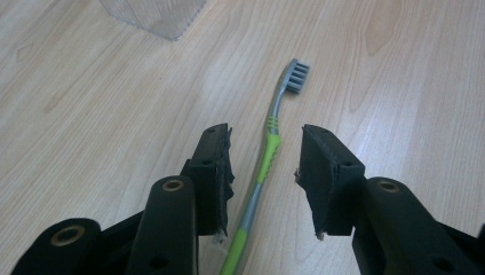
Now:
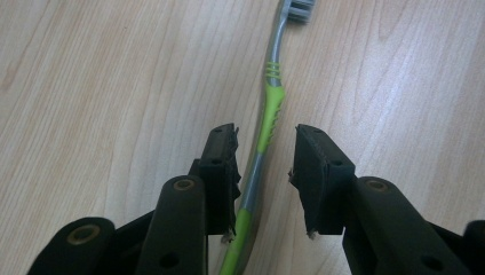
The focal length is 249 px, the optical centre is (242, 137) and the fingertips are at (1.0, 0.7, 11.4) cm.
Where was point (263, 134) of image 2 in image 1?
[262, 169]
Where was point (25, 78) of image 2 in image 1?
[67, 105]
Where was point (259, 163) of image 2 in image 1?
[258, 191]
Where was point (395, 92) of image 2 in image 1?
[361, 149]
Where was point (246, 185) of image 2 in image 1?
[245, 209]
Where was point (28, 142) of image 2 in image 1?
[55, 157]
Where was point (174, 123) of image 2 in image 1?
[189, 154]
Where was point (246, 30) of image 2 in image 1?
[254, 92]
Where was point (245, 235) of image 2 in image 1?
[241, 251]
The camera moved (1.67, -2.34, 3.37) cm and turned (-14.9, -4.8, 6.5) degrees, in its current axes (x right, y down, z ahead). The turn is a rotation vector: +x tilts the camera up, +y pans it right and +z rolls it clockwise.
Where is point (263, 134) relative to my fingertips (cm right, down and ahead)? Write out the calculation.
In image 1: (262, 169)
Lens distortion: small
Corrected for the turn = (262, 169) rotated by (14.9, 4.8, -6.5) degrees = (283, 100)
Parallax in y = 100 - 134 = -34 px
Pixels from centre = 100 - 137 = -37 px
Depth = (focal length * move down - pixels from centre * move ahead) / parallax = (249 * (-2.34) - (-37) * 3.37) / (-34) = (-582.66 - (-124.69)) / (-34) = -457.97 / (-34) = 13.5 cm
Right of the camera = (x - centre x) * depth / focal length = (263 - 242) * 13.5 / 249 = 1.1 cm
Down from the camera = (y - centre y) * depth / focal length = (134 - 137) * 13.5 / 249 = -0.2 cm
From the fingertips = (right, down, depth) - fingertips = (1.1, -0.2, 13.5) - (1.0, 0.7, 11.4) = (0.1, -0.9, 2.1) cm
Is that point where the fingertips would close? no
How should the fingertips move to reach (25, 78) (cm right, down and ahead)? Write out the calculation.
In image 1: (67, 105)
Lens distortion: small
Corrected for the turn = (67, 105) rotated by (14.9, 4.8, -6.5) degrees = (82, 59)
Parallax in x = 82 - 25 = 57 px
Pixels from centre = 82 - 242 = -160 px
Depth = (focal length * move right - pixels from centre * move ahead) / parallax = (249 * 1.67 - (-160) * 3.37) / 57 = (415.83 - (-539.2)) / 57 = 955.03 / 57 = 16.8 cm
Right of the camera ~ -14.8 cm
Down from the camera ~ -4.0 cm
From the fingertips = (right, down, depth) - fingertips = (-14.8, -4.0, 16.8) - (1.0, 0.7, 11.4) = (-15.8, -4.7, 5.4) cm
Is that point where the fingertips would close? no
